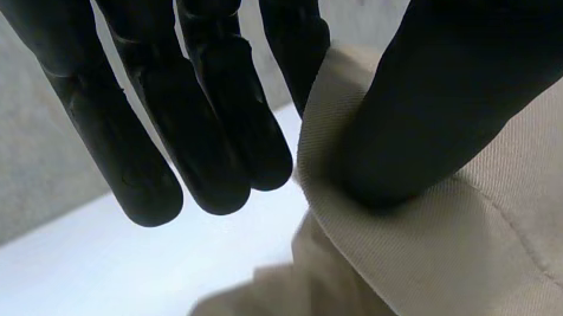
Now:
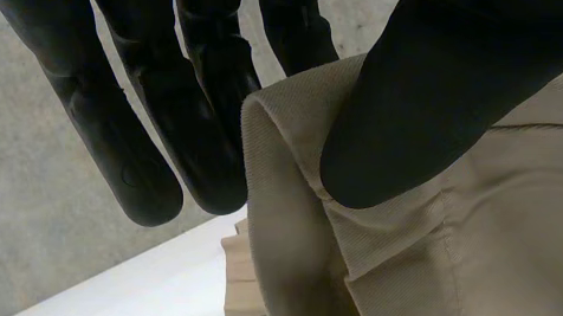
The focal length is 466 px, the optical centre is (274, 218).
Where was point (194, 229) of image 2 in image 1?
[27, 234]
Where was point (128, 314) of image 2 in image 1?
out of view
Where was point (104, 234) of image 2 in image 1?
out of view
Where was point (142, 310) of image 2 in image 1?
out of view
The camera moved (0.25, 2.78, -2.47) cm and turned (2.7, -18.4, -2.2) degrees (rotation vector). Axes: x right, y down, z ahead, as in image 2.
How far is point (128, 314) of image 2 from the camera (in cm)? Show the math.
Match in image 1: out of view, so can't triangulate
Estimated depth ≈ 50.8 cm
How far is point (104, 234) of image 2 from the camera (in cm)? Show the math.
Match in image 1: out of view, so can't triangulate
Estimated depth ≈ 67.7 cm
